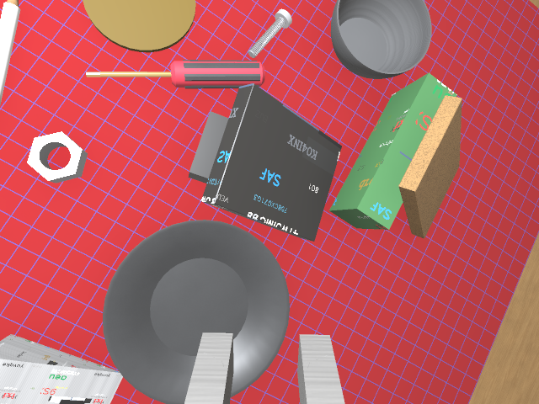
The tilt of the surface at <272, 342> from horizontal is 31 degrees.
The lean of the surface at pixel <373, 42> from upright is 90 degrees.
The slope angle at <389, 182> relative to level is 0 degrees.
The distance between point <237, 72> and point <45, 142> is 6 in.
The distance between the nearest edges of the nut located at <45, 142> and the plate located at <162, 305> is 3 in.
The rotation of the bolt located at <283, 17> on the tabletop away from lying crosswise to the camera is 51 degrees.
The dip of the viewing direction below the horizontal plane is 76 degrees.
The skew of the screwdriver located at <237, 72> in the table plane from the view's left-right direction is 6 degrees.
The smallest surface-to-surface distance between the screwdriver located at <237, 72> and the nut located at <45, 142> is 2 in.
